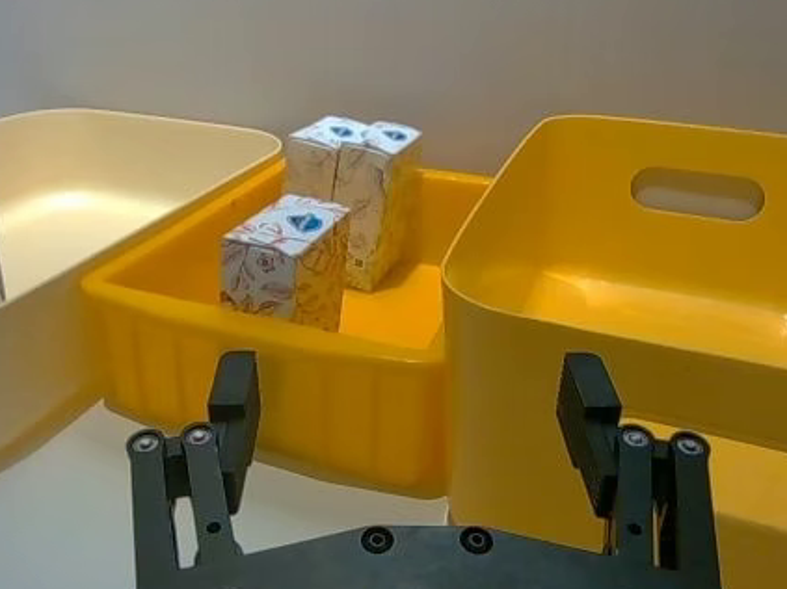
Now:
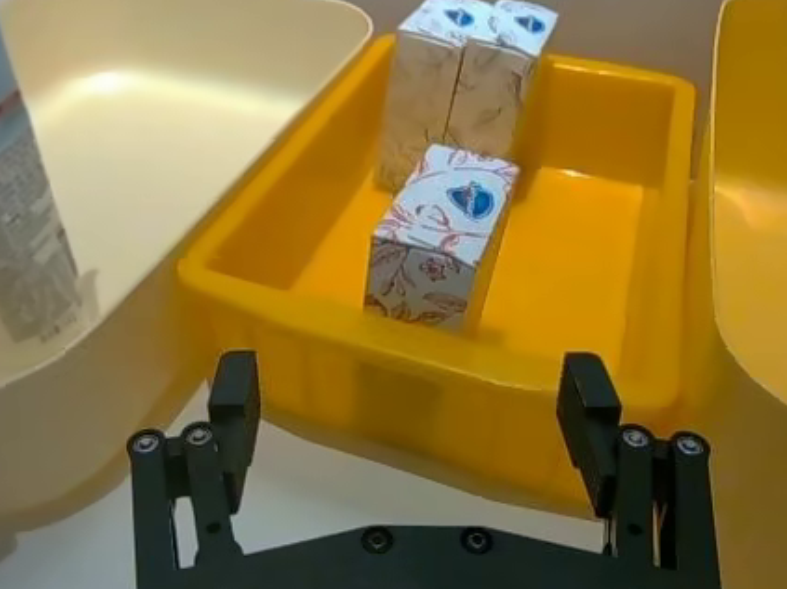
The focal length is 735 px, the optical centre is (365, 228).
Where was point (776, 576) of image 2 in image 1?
[511, 481]
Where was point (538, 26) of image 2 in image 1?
[401, 137]
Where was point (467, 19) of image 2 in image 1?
[347, 132]
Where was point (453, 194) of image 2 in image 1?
[291, 218]
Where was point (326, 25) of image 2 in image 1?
[249, 150]
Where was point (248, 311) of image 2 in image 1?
[130, 307]
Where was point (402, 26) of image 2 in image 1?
[293, 135]
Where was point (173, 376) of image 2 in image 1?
[73, 384]
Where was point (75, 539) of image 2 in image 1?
out of view
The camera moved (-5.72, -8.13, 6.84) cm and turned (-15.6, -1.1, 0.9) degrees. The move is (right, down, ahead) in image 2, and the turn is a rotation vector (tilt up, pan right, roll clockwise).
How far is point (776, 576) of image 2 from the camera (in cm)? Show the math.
Same point in image 1: (511, 481)
Lens distortion: small
With the camera's turn undone = (511, 481) rotated by (15.6, 1.1, -0.9) degrees = (520, 270)
Disparity in y = 270 − 576 = -306 px
Pixels from centre = 270 − 228 = 42 px
Depth = (focal length × move down − pixels from centre × move ahead) ÷ disparity = (735 × (-8.13) − 42 × 6.84) ÷ (-306) = (-5975.55 − 287.28) ÷ (-306) = -6262.83 ÷ (-306) = 20.5 cm
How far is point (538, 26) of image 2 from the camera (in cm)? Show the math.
Same point in image 1: (401, 137)
Lens distortion: small
With the camera's turn undone = (401, 137) rotated by (15.6, 1.1, -0.9) degrees = (415, -80)
Disparity in x = 415 − 538 = -123 px
Pixels from centre = 415 − 365 = 50 px
Depth = (focal length × move right − pixels from centre × move ahead) ÷ disparity = (735 × (-5.72) − 50 × 6.84) ÷ (-123) = (-4204.2 − 342) ÷ (-123) = -4546.2 ÷ (-123) = 37.0 cm
